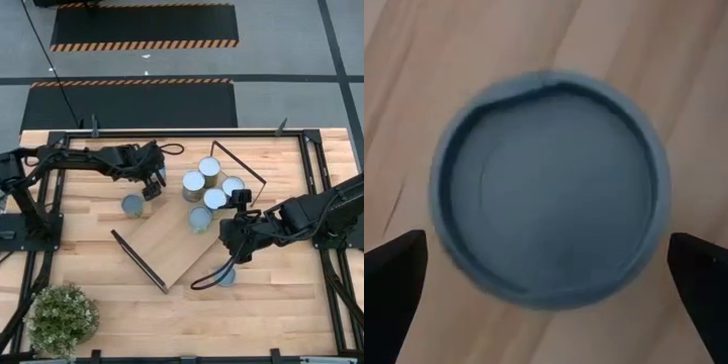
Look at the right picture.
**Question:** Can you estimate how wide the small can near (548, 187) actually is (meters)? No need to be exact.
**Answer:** 0.06

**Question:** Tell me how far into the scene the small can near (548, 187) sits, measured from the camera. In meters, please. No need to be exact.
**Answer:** 0.10

